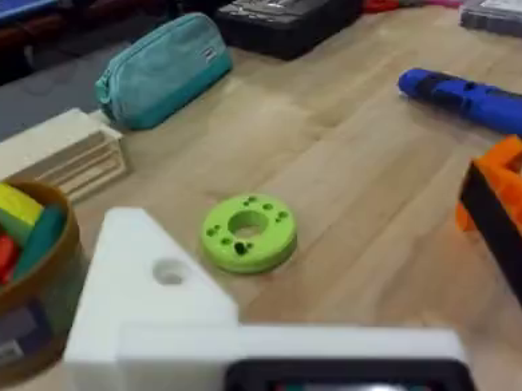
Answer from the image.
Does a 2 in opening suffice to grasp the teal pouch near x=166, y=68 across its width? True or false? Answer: False
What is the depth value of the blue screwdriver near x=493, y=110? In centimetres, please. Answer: Its depth is about 53.8 cm.
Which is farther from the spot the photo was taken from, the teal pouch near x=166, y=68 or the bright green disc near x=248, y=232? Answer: I'd go with the teal pouch.
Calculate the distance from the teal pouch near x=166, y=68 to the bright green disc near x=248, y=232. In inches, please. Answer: 11.8 in or so.
